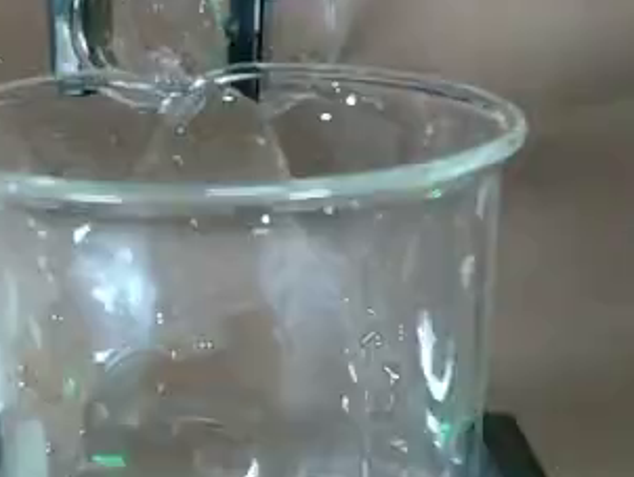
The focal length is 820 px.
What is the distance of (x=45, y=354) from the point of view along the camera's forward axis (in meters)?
0.162

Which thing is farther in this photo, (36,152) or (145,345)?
(36,152)

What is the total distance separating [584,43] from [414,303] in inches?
6.75

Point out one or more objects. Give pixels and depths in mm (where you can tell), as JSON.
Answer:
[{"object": "flask", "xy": [152, 17], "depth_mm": 318}, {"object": "beaker", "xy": [217, 358]}]

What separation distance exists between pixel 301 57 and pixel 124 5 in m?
0.078

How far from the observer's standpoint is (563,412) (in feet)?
1.284

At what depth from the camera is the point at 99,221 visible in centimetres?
16.2

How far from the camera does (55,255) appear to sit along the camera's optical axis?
16.1 cm

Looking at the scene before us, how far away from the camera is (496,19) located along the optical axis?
351mm

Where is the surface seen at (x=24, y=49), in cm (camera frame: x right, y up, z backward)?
(-12.3, 7.9, -33.0)

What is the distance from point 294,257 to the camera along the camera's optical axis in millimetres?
192

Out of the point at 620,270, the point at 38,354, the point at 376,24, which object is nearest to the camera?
the point at 38,354

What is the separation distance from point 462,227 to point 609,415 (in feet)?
0.482

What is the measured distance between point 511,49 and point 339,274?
0.632ft

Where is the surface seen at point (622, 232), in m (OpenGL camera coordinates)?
(0.138, 0.003, -0.377)

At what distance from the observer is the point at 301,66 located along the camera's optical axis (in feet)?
0.967

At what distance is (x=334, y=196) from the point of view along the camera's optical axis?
193 millimetres

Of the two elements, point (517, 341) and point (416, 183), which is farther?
point (517, 341)
